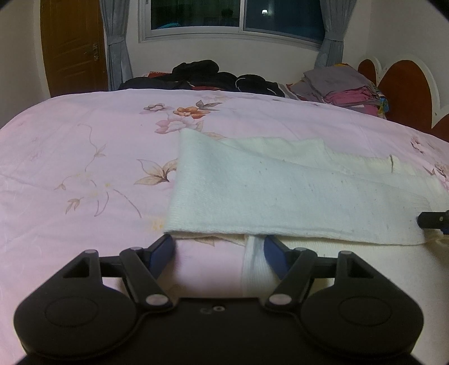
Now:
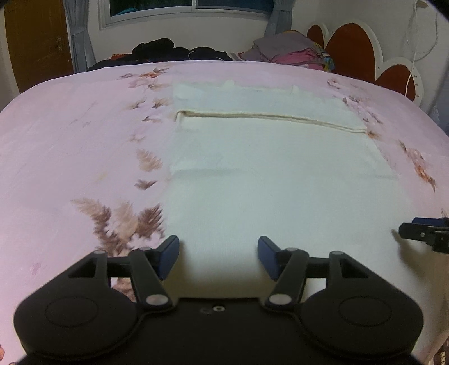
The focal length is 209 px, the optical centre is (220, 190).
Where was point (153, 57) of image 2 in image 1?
[196, 79]
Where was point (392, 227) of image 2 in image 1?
out of view
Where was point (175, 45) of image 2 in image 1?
[220, 70]
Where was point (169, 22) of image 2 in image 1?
[214, 43]
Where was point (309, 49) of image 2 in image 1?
[365, 87]
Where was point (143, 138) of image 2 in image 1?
hidden
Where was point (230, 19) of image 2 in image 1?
[279, 46]
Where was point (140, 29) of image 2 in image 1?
[182, 47]
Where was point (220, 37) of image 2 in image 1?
[269, 65]
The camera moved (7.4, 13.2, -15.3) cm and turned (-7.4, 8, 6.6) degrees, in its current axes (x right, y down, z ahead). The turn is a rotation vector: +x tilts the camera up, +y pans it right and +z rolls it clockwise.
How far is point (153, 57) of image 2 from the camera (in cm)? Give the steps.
Match in image 1: (196, 79)
Lens distortion: too large to triangulate
Depth by eye ≈ 118.3 cm
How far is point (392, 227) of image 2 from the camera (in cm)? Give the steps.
Match in image 1: out of view, so can't triangulate
Depth by eye ≈ 18.8 cm
